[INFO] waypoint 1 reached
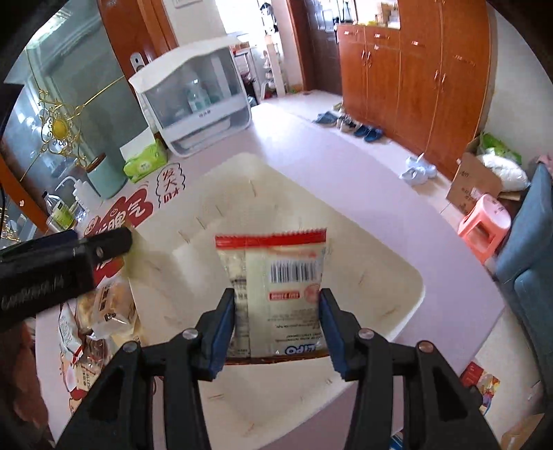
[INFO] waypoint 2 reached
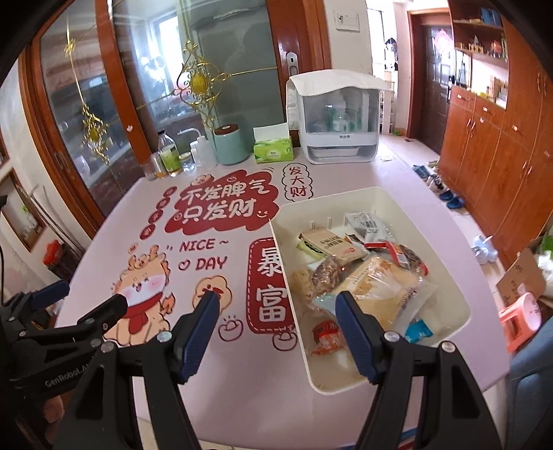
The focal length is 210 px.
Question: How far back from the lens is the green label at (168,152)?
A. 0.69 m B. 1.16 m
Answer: A

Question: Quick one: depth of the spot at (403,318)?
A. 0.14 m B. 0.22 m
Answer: B

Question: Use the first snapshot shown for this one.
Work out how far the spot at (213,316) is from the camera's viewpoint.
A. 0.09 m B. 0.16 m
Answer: A

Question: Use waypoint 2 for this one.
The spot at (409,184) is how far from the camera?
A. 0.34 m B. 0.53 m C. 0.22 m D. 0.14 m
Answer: B

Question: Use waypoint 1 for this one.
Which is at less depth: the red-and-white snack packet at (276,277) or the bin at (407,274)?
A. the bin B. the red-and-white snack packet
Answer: B

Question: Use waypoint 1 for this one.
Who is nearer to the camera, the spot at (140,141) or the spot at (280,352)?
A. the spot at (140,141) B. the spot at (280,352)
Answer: B

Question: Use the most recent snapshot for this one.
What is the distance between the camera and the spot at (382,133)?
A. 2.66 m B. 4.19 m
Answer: A

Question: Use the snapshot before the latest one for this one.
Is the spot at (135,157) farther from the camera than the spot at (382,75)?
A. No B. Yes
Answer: A

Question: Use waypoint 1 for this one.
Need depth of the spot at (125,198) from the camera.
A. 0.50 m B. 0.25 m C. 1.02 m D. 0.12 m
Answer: A

